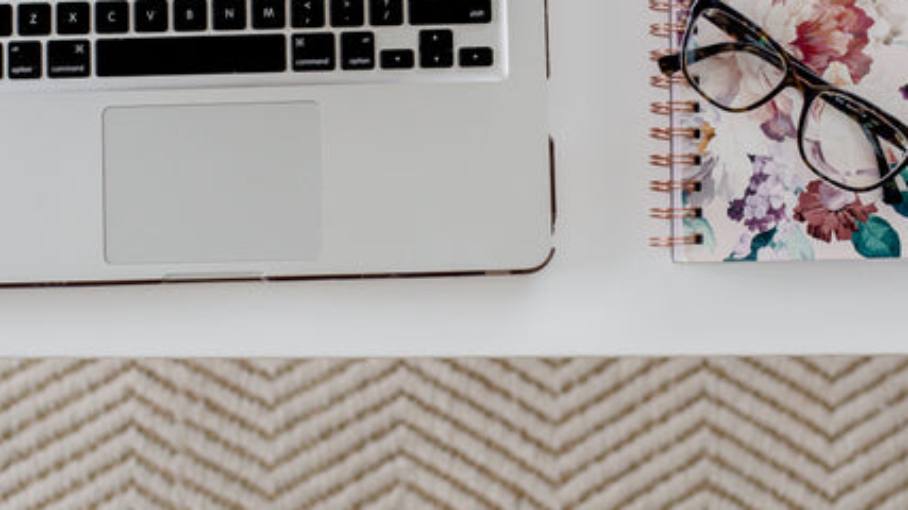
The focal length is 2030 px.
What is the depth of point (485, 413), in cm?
99.1
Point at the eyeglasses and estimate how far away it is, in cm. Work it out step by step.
Position in the image: (824, 107)
Edge pixels: (683, 28), (900, 168)
Span in pixels = sqrt((900 - 683)**2 + (168 - 28)**2) = 258 px
Real span ~ 12.3 cm
Distance from the camera = focal length * real span / span in pixels = 2030 * 12.3 / 258 = 96.8 cm
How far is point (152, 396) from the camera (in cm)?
99.2
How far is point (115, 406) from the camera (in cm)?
99.3
